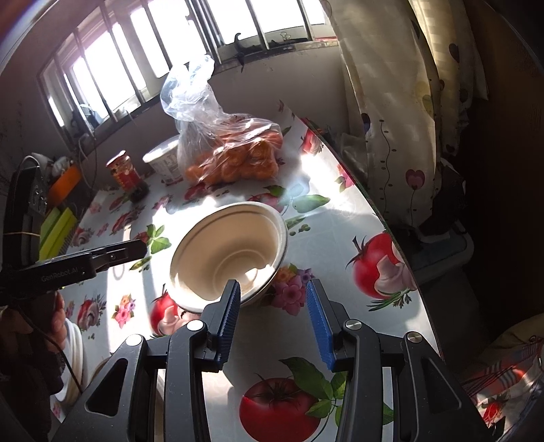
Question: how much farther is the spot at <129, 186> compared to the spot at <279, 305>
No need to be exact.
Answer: 25 cm

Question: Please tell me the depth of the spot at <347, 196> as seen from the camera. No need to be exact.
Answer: 25 cm

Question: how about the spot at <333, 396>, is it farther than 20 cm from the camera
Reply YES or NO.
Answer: NO

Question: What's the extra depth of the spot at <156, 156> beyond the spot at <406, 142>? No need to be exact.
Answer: 9 cm

